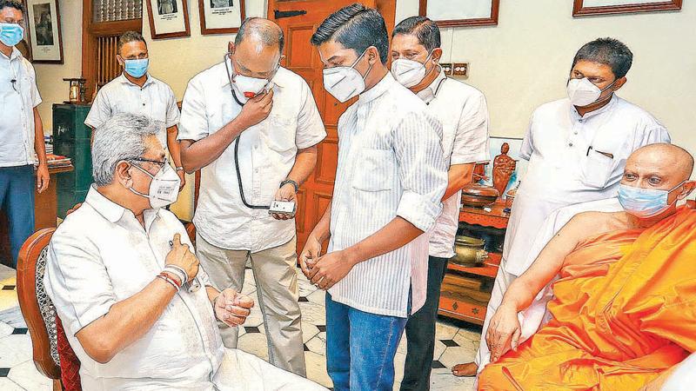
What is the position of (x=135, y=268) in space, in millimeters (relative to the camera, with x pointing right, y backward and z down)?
(-569, -1266, 197)

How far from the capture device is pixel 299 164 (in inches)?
84.1

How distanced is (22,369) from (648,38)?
382cm

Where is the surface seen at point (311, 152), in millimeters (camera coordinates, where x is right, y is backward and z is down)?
(-172, -2197, -200)

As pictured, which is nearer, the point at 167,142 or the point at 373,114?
the point at 373,114

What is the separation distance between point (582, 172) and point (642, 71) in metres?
1.11

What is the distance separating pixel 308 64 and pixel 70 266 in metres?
3.06

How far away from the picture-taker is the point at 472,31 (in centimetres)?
320

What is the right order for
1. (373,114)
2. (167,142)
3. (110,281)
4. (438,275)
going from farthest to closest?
(167,142)
(438,275)
(373,114)
(110,281)

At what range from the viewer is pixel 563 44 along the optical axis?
293 cm

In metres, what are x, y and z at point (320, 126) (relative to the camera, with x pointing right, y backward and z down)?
(-0.13, -2.22, -0.33)

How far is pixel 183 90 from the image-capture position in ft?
15.4

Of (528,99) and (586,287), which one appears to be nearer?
(586,287)

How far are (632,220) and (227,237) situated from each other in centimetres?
156

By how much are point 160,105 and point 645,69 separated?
332cm

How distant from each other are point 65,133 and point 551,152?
16.9 ft

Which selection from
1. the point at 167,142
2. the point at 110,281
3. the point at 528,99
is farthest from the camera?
the point at 167,142

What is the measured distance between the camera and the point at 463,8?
10.4 feet

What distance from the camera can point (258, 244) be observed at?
2023 millimetres

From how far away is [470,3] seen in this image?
3148mm

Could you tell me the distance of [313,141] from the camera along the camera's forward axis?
218 centimetres

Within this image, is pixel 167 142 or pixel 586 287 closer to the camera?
pixel 586 287

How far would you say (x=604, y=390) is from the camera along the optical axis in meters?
1.31
